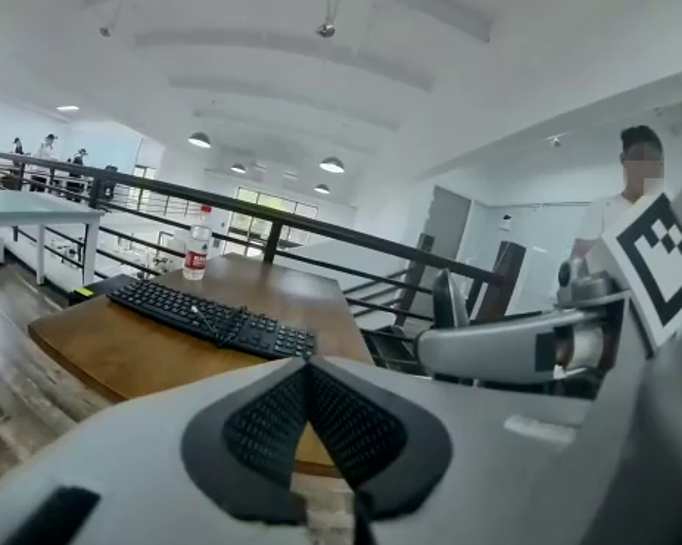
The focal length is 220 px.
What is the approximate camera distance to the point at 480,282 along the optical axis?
1.488 metres

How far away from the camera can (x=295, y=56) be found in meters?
2.552

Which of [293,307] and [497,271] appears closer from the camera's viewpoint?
[293,307]

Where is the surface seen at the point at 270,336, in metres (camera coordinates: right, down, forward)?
(-0.133, 0.126, 0.409)

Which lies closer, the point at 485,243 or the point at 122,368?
the point at 122,368

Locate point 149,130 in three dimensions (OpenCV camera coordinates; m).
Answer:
(-4.152, -3.131, 3.202)

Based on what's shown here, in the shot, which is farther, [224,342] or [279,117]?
[279,117]

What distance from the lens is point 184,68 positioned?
101.47 inches

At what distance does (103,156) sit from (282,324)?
6.006 metres

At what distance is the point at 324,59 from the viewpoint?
101.57 inches

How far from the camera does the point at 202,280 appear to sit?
23.53 inches

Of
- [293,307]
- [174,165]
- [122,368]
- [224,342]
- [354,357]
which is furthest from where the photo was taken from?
[174,165]

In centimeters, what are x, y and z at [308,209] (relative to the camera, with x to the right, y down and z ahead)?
(-104.0, -207.2, 708.2)

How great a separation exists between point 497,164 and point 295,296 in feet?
14.592

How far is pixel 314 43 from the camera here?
2.290m

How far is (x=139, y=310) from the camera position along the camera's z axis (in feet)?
1.039

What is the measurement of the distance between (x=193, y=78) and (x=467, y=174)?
18.832 feet

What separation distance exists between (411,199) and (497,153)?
1.992m

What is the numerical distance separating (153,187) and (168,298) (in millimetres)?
1145

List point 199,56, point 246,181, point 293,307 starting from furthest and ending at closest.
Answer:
point 246,181 > point 199,56 > point 293,307

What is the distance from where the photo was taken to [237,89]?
11.017ft

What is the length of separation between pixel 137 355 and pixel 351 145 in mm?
5929

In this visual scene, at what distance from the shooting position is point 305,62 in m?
2.678
